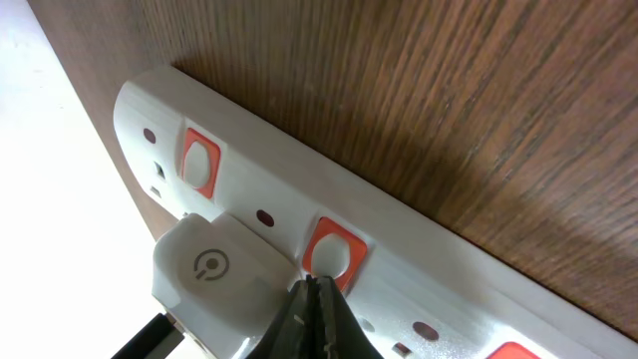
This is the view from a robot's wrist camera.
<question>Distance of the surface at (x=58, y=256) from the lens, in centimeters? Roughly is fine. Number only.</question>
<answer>27</answer>
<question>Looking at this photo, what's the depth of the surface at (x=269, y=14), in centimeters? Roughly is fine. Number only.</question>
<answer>8</answer>
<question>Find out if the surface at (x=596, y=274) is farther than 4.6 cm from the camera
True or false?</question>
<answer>true</answer>
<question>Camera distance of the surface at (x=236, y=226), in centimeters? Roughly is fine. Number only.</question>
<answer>10</answer>
